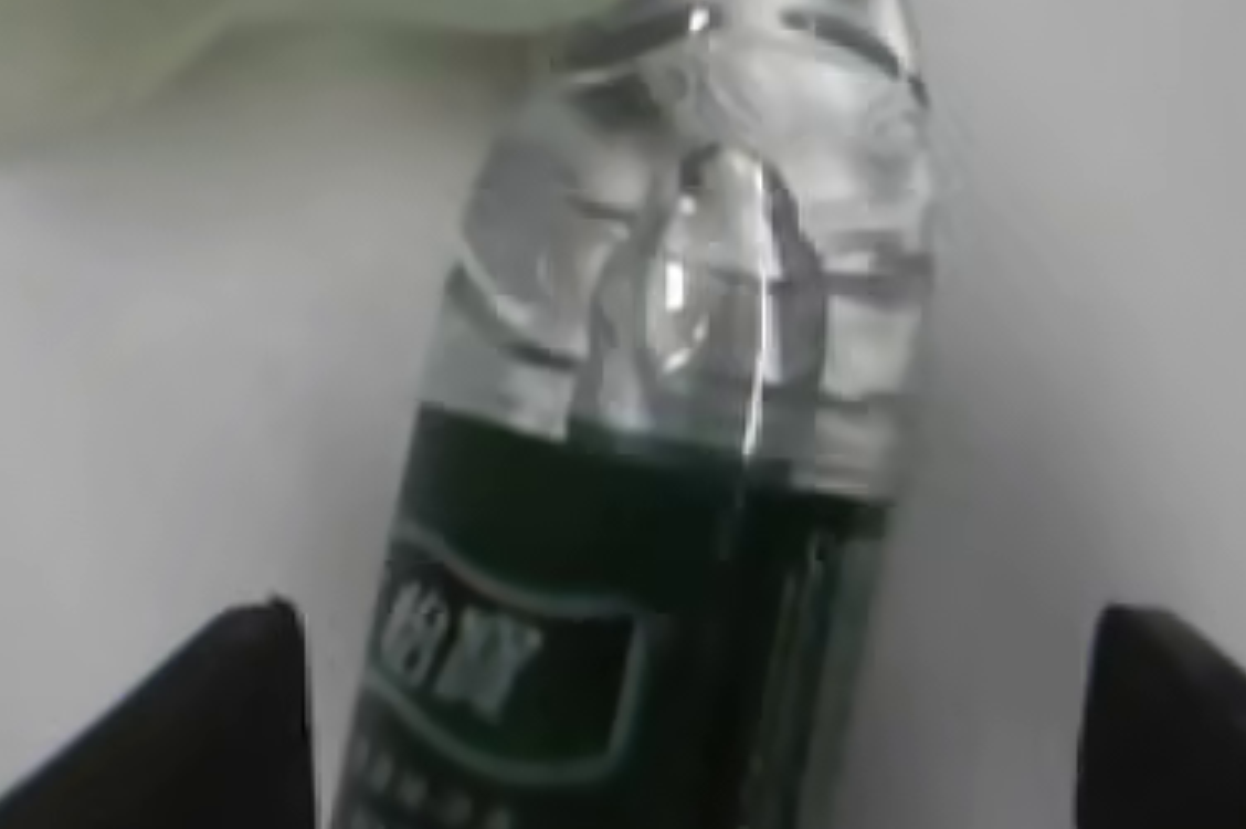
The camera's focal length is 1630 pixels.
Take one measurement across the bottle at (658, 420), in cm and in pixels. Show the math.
Actual span ≈ 5.6 cm
Opposite edges: (429, 375), (904, 470)
Apparent span = √((904 − 429)² + (470 − 375)²) = 484 px
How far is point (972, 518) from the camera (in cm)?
23.2
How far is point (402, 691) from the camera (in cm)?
17.8
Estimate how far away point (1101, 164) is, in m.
0.234
